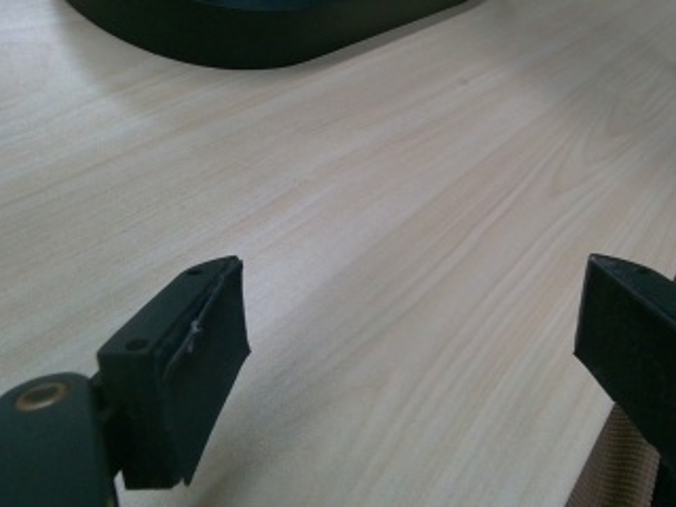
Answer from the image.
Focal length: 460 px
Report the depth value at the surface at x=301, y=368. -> about 14.8 cm
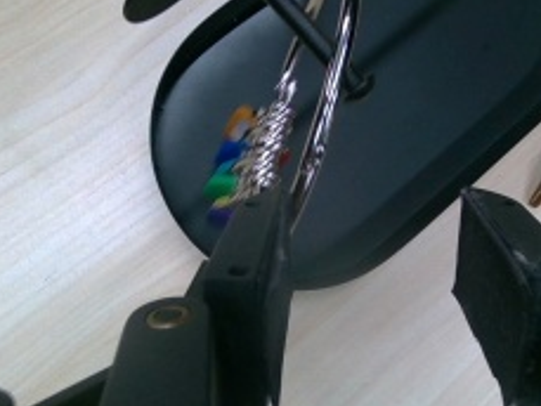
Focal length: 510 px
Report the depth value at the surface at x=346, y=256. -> about 29.0 cm
